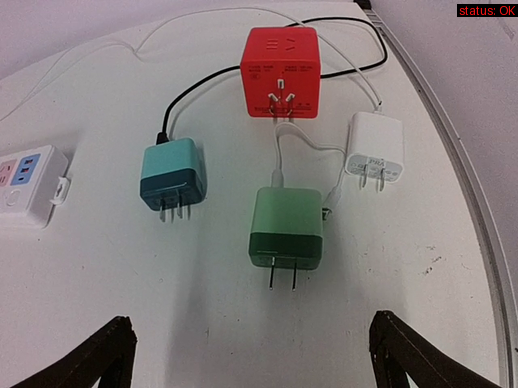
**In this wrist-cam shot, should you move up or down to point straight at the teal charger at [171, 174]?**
up

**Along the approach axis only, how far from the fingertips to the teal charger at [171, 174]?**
about 0.110 m

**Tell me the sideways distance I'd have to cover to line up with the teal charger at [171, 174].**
left: 0.053 m

